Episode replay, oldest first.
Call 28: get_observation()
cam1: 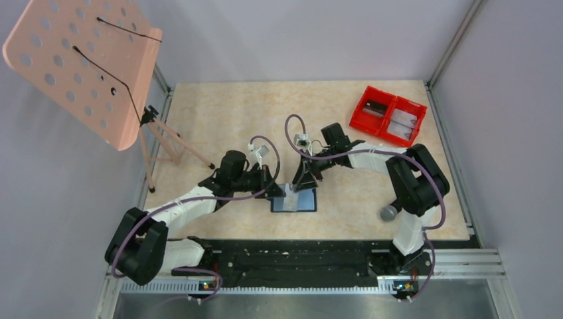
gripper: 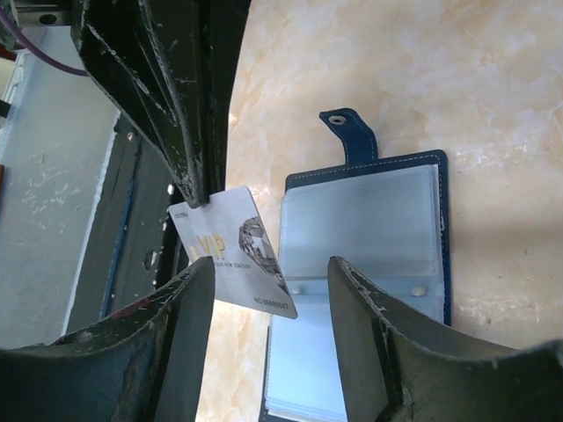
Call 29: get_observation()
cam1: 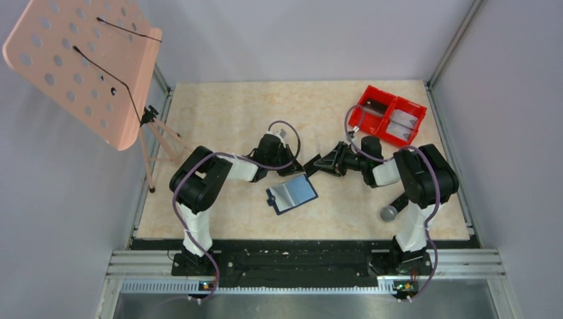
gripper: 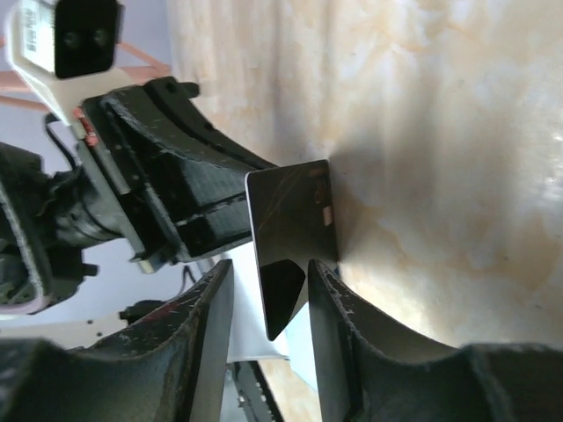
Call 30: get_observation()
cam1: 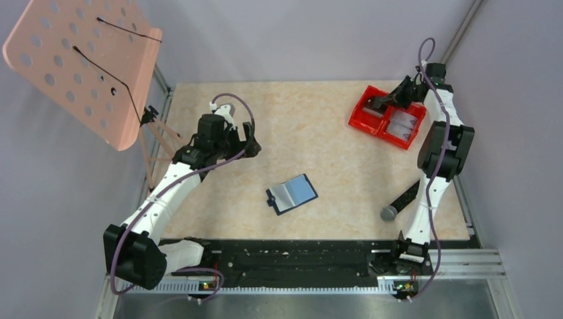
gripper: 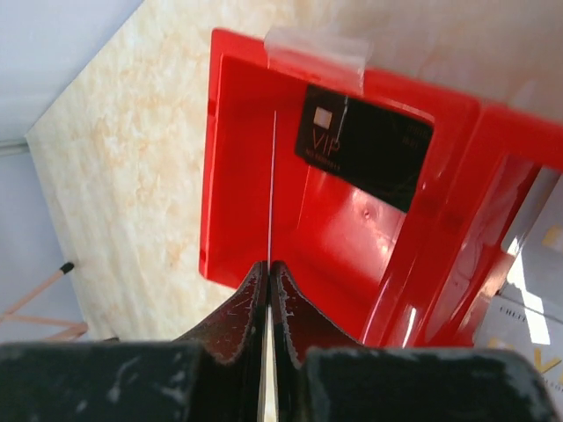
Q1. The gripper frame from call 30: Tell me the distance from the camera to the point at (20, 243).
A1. Somewhere near 84.9 cm.

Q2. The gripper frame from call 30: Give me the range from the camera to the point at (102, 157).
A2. Looks like 52.6 cm.

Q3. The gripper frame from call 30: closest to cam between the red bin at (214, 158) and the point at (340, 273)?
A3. The red bin at (214, 158) is closer to the camera.

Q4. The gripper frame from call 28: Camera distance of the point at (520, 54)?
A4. It's roughly 20.2 cm from the lens.

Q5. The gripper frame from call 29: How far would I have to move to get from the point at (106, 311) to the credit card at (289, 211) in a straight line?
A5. About 83.4 cm apart.

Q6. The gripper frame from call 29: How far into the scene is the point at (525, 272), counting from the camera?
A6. It's about 9.7 cm away.

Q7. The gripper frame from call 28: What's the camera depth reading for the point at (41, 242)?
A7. Approximately 45.5 cm.

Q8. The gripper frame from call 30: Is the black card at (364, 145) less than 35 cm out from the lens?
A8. yes

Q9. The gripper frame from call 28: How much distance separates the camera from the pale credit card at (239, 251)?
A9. About 15.3 cm.

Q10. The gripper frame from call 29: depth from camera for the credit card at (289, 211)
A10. Close to 15.6 cm.

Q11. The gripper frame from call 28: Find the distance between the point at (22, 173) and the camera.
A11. Its depth is about 55.6 cm.

